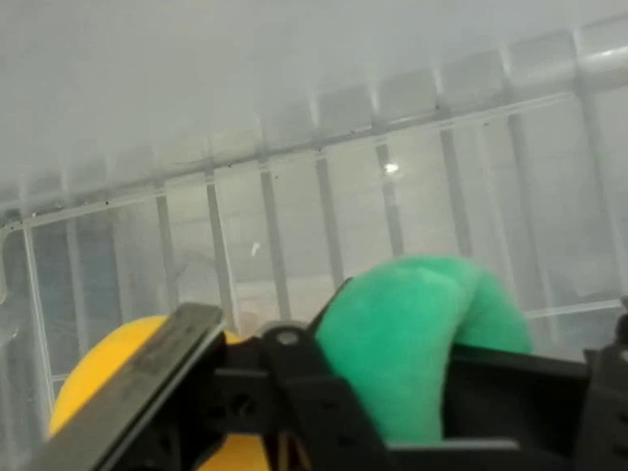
Prompt: Report the point-to-point distance between the green toy seen at column 382, row 347 and the spot at column 364, row 37.
Response: Around 9.3 centimetres.

Prompt: What's the camera depth reading for the green toy seen at column 382, row 347?
Response: 12.1 centimetres from the camera.

Prompt: Estimate how far from the lens the spot at column 364, row 37 is.
Response: The camera is 17.0 centimetres from the spot at column 364, row 37.

